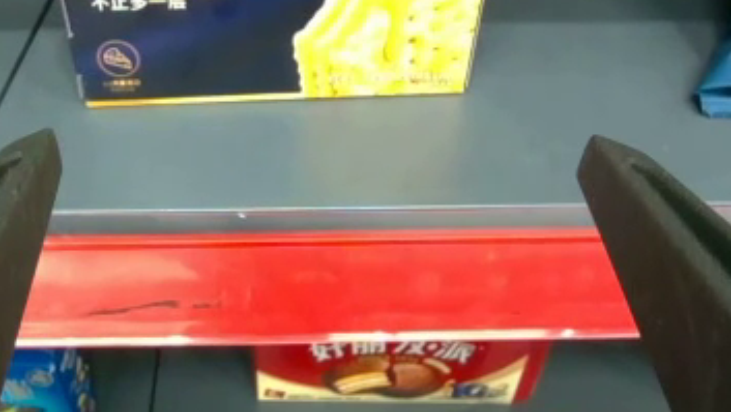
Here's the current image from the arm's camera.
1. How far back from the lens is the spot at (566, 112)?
It's roughly 31.6 centimeters from the lens.
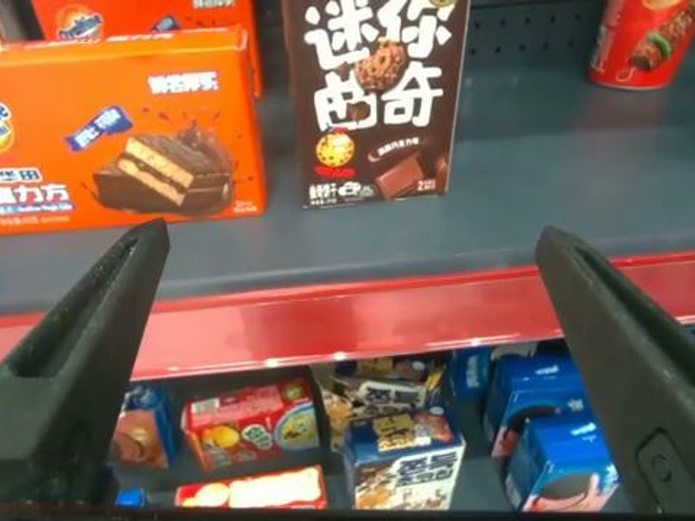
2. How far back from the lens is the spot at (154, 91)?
It's roughly 24.0 centimeters from the lens.
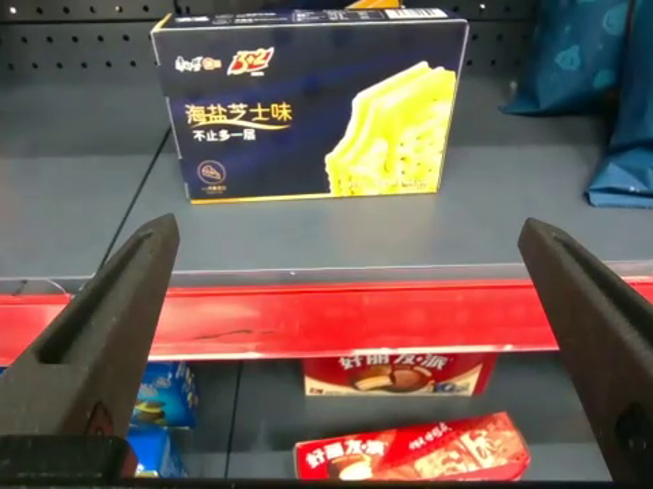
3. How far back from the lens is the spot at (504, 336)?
It's roughly 26.8 centimeters from the lens.
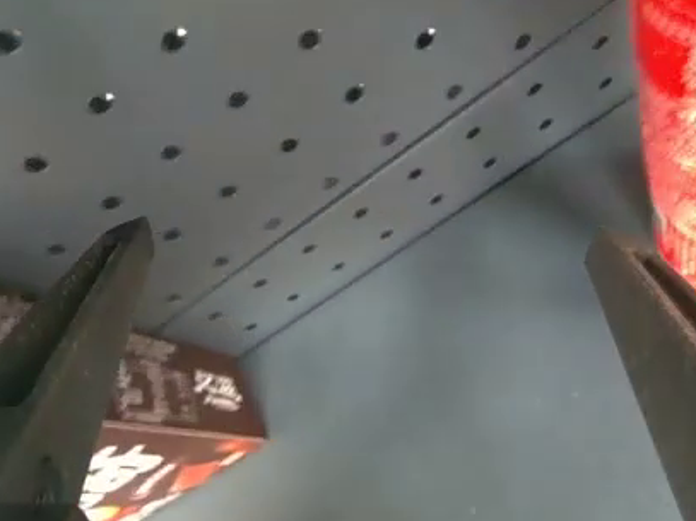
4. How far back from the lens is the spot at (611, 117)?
It's roughly 21.3 centimeters from the lens.
